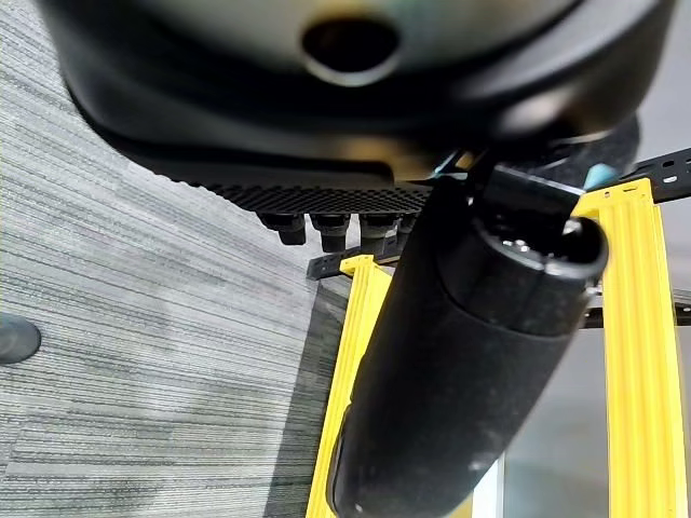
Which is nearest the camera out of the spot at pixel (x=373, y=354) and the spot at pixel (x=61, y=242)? The nearer one is the spot at pixel (x=373, y=354).
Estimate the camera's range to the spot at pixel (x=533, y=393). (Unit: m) Roughly 0.073 m from the viewpoint.
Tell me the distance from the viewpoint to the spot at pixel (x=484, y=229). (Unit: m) Somewhere near 0.061 m.
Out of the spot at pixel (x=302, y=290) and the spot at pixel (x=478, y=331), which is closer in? I'd say the spot at pixel (x=478, y=331).
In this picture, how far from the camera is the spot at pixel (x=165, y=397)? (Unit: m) The spot at pixel (x=165, y=397) sits about 0.542 m away.
